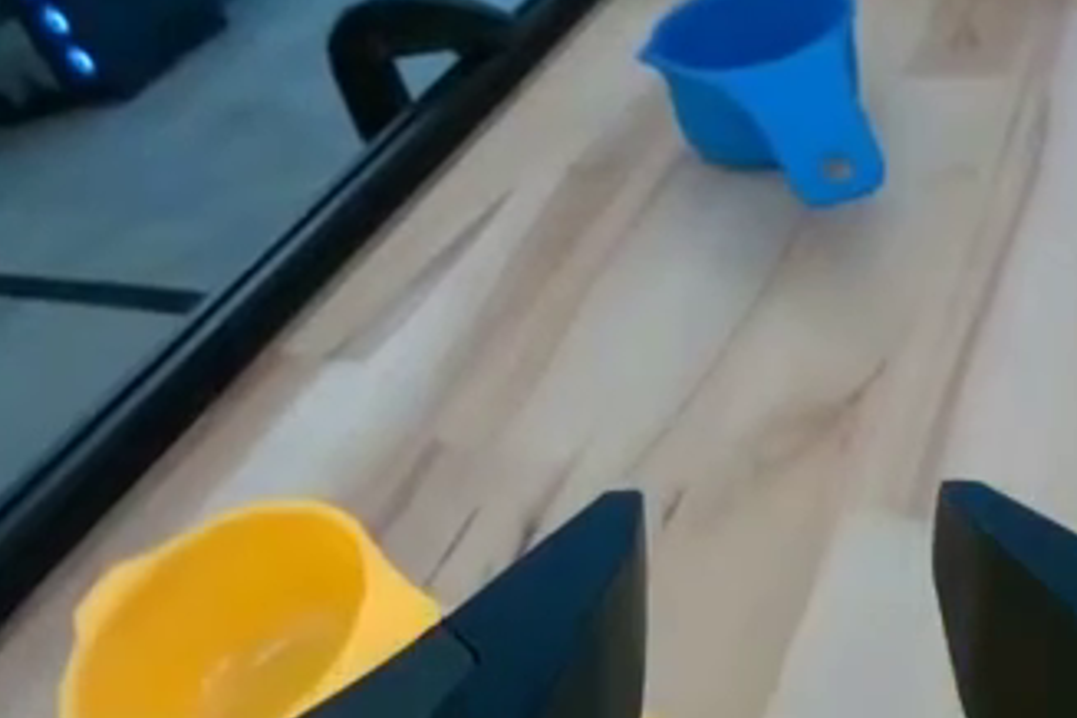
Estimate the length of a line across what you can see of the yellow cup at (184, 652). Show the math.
True size ~ 7.6 cm
Endpoints: (59, 711), (385, 559)
Apparent size = sqrt((385 - 59)**2 + (711 - 559)**2) = 360 px
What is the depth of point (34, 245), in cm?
257.0
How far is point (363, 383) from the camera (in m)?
0.363
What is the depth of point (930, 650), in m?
0.237
